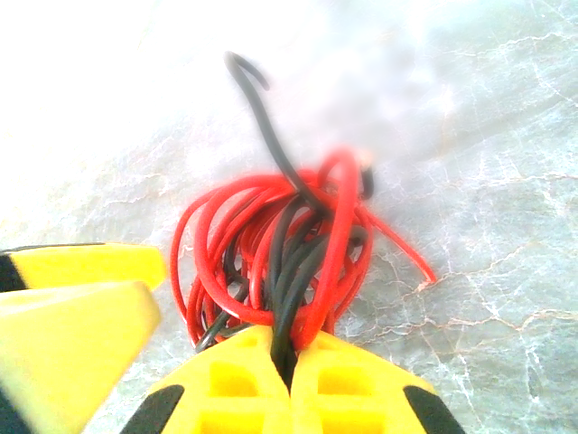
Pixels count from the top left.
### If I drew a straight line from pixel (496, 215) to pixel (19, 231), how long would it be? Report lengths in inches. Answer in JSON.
{"answer_in": 21.5}

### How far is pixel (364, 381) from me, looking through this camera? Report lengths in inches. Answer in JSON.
{"answer_in": 2.7}

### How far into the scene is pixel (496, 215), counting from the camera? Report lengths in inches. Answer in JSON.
{"answer_in": 5.8}

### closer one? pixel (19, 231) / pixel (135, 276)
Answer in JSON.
{"answer": "pixel (135, 276)"}

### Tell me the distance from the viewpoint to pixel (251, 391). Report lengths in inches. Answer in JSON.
{"answer_in": 2.7}

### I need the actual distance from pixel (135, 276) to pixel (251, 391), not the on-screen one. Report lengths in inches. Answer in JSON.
{"answer_in": 4.5}

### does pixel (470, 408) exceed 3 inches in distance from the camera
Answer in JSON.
{"answer": true}

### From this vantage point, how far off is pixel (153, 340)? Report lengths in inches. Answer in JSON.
{"answer_in": 9.6}

